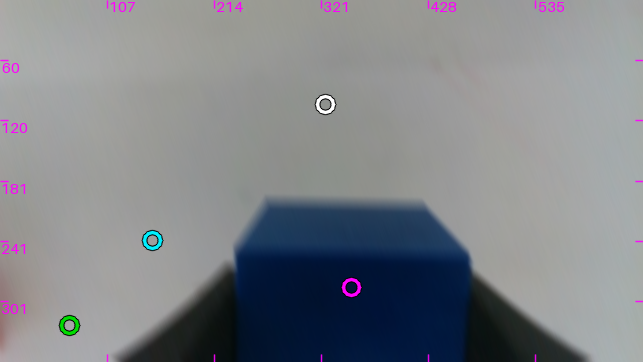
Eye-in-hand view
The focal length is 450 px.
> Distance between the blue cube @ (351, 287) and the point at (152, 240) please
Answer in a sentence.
They're about 0.200 meters apart.
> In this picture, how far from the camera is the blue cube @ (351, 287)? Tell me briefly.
Roughly 0.108 meters.
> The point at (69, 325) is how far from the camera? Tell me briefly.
Roughly 0.274 meters from the viewpoint.
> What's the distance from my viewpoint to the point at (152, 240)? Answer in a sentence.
Its depth is about 0.276 meters.
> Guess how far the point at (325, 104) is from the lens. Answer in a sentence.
Its depth is about 0.272 meters.
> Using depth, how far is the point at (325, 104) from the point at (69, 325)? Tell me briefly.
~0.203 meters
